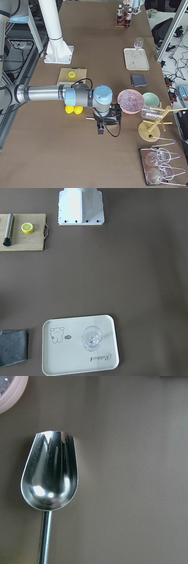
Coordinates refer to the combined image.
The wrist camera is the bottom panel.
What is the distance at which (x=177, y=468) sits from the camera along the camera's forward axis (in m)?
0.346

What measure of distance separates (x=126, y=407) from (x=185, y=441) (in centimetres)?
13.2

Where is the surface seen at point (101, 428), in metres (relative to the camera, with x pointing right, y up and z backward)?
(0.015, 0.081, -0.354)

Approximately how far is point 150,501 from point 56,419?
243 millimetres

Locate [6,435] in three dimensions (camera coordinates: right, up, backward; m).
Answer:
(-0.171, 0.068, -0.367)

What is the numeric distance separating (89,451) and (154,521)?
189 mm

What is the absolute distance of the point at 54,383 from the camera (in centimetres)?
35.8

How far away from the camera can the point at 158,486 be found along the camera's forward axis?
13.74 inches

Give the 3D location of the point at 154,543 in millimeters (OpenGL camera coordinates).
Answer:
(120, -146, -351)

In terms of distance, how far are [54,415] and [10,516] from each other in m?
0.216

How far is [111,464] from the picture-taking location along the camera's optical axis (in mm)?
354

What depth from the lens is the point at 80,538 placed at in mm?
361

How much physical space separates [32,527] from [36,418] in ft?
0.703

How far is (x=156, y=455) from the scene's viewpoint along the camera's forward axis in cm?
34.8

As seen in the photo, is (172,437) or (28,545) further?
(28,545)

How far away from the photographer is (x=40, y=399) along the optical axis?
361 millimetres

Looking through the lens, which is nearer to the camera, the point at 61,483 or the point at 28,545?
the point at 61,483

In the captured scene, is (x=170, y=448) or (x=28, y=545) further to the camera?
(x=28, y=545)

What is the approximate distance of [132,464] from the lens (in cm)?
35.1

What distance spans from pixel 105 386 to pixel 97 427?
80mm

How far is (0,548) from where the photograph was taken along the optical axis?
1.219ft
